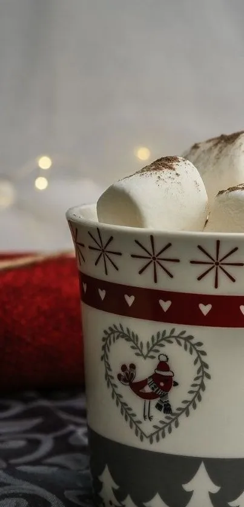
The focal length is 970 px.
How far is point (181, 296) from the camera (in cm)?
29.6
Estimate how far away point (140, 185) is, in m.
0.309
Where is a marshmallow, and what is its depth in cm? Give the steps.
Location: (157, 198)
Edge pixels: (97, 206), (204, 192)
Span in pixels = √((204 - 97)² + (206 - 192)²) = 108 px
Real span ≈ 3.5 cm
Distance from the camera = focal length · real span / span in pixels = 970 · 3.5 / 108 = 31.4 cm
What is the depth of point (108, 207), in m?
0.317
